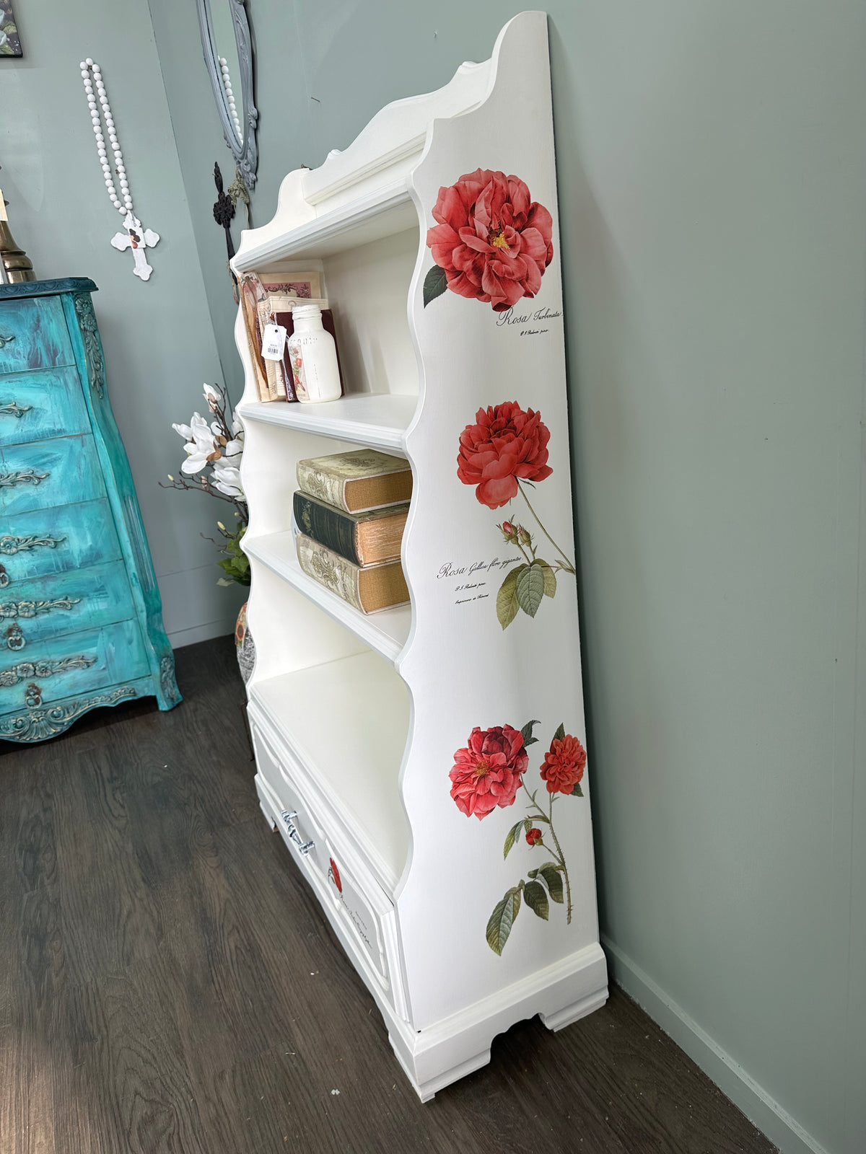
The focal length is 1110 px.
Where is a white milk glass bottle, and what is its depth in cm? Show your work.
Position in the image: (313, 357)
Edge pixels: (304, 305), (319, 401)
Size in the image = √((319 - 304)² + (401 - 305)²) = 97 px
Real size ≈ 16.2 cm
Depth = focal length × real size / size in the image = 1110 × 16.2 / 97 = 185.4 cm
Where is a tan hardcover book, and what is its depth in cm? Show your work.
Position in the image: (353, 577)
Edge pixels: (298, 553), (407, 600)
Size in the image = √((407 - 298)² + (600 - 553)²) = 119 px
Real size ≈ 17.6 cm
Depth = focal length × real size / size in the image = 1110 × 17.6 / 119 = 164.2 cm
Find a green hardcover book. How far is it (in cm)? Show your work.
Position in the image: (357, 479)
Edge pixels: (298, 477), (411, 482)
Size in the image = √((411 - 298)² + (482 - 477)²) = 113 px
Real size ≈ 17.3 cm
Depth = focal length × real size / size in the image = 1110 × 17.3 / 113 = 169.9 cm
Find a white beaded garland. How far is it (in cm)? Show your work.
Position in the image: (101, 135)
Edge pixels: (86, 58), (125, 216)
Size in the image = √((125 - 86)² + (216 - 58)²) = 163 px
Real size ≈ 43.0 cm
Depth = focal length × real size / size in the image = 1110 × 43.0 / 163 = 292.8 cm
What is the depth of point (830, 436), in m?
1.190
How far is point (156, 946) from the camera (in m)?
1.964
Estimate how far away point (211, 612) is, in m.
3.433
